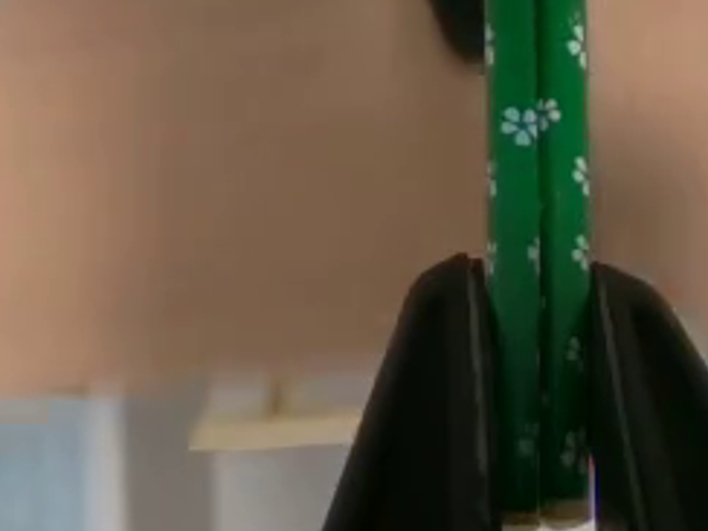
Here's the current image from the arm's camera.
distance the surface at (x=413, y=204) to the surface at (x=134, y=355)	6.4cm
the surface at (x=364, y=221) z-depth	19.5cm
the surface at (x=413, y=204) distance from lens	19.3cm
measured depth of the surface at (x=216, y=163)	20.2cm
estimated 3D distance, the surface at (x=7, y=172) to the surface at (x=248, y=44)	5.6cm
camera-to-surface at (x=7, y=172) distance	20.7cm
